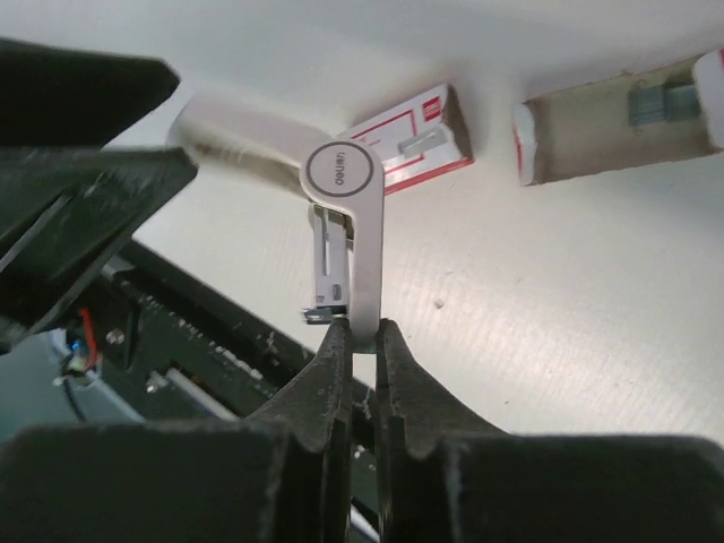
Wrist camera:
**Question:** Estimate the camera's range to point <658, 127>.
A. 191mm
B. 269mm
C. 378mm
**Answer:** A

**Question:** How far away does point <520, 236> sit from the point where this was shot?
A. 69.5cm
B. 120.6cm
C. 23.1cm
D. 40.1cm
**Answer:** C

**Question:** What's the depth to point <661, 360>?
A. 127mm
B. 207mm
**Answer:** B

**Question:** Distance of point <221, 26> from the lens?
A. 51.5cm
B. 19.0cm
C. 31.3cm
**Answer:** C

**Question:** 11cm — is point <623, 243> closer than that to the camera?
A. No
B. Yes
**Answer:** A

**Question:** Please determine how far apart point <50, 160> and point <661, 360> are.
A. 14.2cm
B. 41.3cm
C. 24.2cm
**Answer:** C

